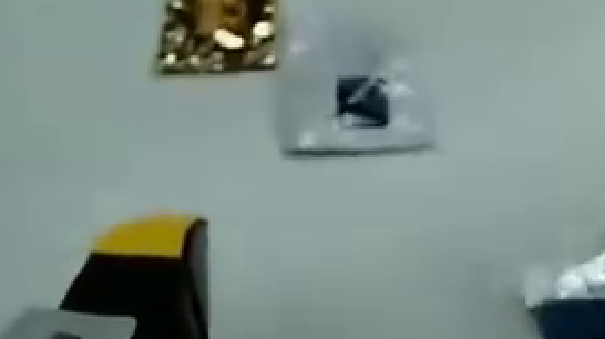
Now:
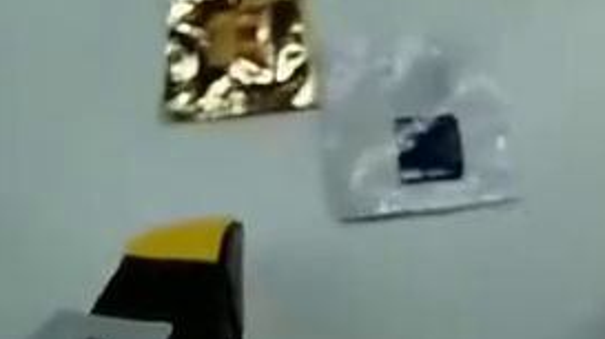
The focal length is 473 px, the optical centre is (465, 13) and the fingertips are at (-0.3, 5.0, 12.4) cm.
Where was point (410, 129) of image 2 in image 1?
[353, 88]
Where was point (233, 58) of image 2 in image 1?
[217, 28]
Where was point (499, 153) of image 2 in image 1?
[419, 109]
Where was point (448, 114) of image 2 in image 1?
[380, 77]
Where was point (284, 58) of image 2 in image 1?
[257, 31]
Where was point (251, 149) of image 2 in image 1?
[225, 99]
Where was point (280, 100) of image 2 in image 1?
[252, 61]
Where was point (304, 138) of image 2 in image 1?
[266, 90]
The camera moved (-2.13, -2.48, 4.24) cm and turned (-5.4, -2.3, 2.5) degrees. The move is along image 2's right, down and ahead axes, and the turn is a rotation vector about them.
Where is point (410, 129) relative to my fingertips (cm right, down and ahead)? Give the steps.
In image 1: (353, 88)
Lens distortion: small
Without the rotation = (353, 88) rotated by (5.4, 2.3, -2.5) degrees = (376, 47)
Parallax in y = 47 - 129 = -82 px
Pixels from centre = 47 - 13 = 34 px
Depth = (focal length * move down - pixels from centre * move ahead) / parallax = (473 * (-2.48) - 34 * 4.24) / (-82) = (-1173.04 - 144.16) / (-82) = -1317.2 / (-82) = 16.1 cm
Right of the camera = (x - centre x) * depth / focal length = (410 - 465) * 16.1 / 473 = -1.9 cm
Down from the camera = (y - centre y) * depth / focal length = (129 - 13) * 16.1 / 473 = 3.9 cm
From the fingertips = (right, down, depth) - fingertips = (-1.9, 3.9, 16.1) - (-0.3, 5.0, 12.4) = (-1.6, -1.1, 3.7) cm
Is that point where the fingertips would close? no
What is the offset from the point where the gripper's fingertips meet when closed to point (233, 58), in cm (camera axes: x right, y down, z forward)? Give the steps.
In image 1: (217, 28)
Lens distortion: significant, but it mostly cancels in the depth
Without the rotation = (217, 28) rotated by (5.4, 2.3, -2.5) degrees = (241, -6)
Parallax in y = -6 - 58 = -64 px
Pixels from centre = -6 - 13 = -19 px
Depth = (focal length * move down - pixels from centre * move ahead) / parallax = (473 * (-2.48) - (-19) * 4.24) / (-64) = (-1173.04 - (-80.56)) / (-64) = -1092.48 / (-64) = 17.1 cm
Right of the camera ≈ -9.2 cm
Down from the camera ≈ 1.8 cm
From the fingertips = (right, down, depth) - fingertips = (-9.2, 1.8, 17.1) - (-0.3, 5.0, 12.4) = (-8.9, -3.2, 4.7) cm
Is that point where the fingertips would close? no
